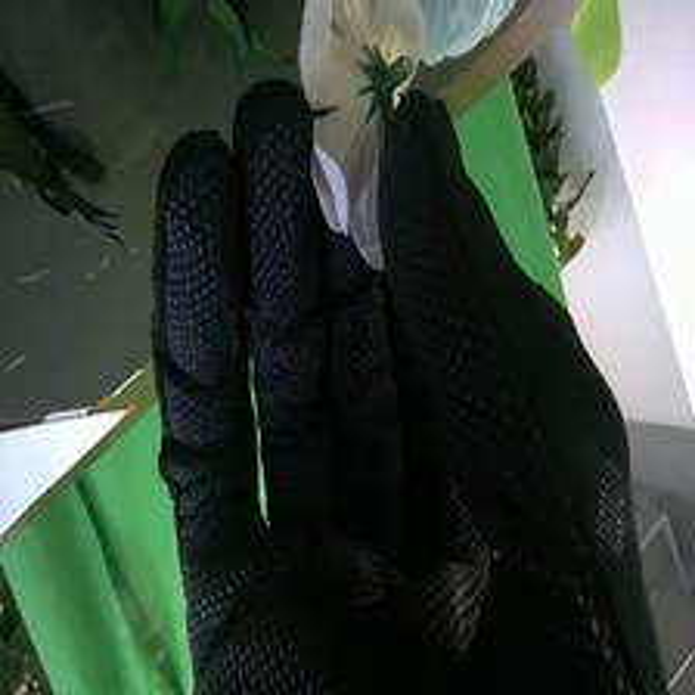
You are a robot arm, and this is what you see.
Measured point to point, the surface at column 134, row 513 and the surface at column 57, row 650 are 31 centimetres apart.
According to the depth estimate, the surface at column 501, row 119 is 125 centimetres from the camera.
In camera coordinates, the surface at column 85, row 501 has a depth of 116 centimetres.
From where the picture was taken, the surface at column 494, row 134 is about 124 centimetres away.
